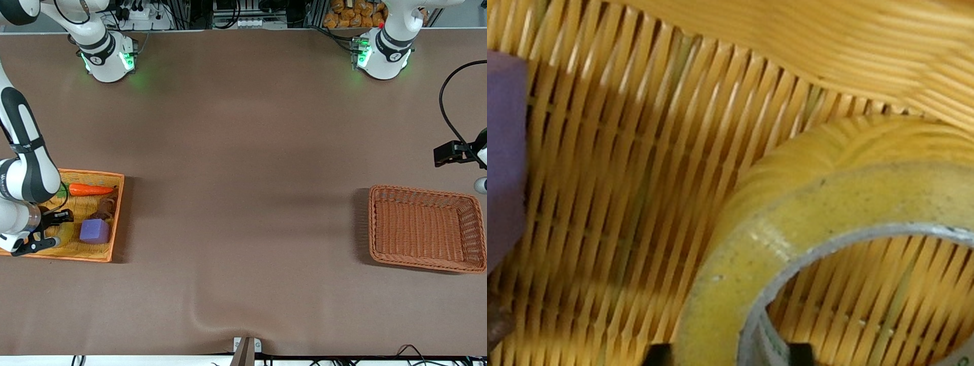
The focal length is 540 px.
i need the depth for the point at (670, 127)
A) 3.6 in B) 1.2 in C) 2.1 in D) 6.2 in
D

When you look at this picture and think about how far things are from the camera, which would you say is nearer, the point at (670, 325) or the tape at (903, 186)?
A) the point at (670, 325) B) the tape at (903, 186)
B

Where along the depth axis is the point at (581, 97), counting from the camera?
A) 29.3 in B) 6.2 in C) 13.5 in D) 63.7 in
B

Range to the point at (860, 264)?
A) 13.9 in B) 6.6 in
B

